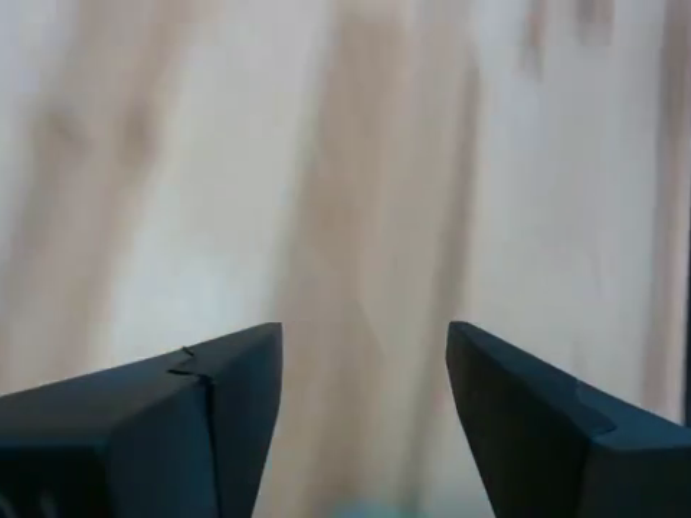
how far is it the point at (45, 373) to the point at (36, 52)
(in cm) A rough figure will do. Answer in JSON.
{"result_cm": 19}

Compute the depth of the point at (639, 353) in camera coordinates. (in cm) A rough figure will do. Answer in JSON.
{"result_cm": 26}

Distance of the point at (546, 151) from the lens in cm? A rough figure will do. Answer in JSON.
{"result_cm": 28}

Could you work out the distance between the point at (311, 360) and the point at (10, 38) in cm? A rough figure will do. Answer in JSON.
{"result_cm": 27}

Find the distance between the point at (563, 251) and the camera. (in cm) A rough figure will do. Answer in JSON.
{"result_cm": 27}

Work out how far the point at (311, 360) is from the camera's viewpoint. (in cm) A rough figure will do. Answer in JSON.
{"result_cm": 25}

